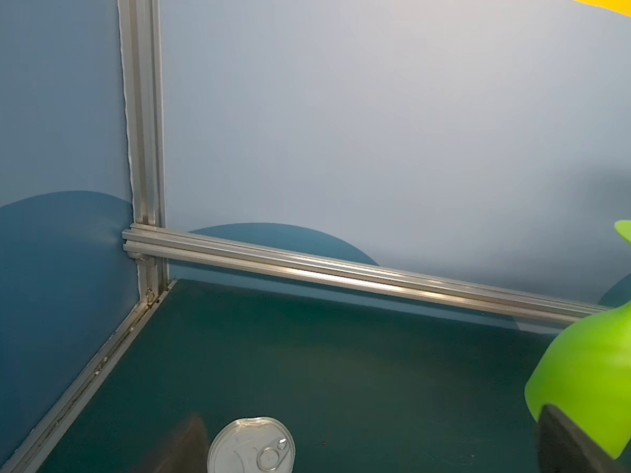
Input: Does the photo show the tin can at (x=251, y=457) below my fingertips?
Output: Yes.
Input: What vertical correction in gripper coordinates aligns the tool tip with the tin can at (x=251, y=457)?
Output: Down by 22.5 centimeters.
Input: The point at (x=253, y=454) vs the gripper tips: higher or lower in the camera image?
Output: Lower.
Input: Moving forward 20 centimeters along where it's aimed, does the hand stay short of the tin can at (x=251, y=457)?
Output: No.
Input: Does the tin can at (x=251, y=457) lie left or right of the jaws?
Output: Left.
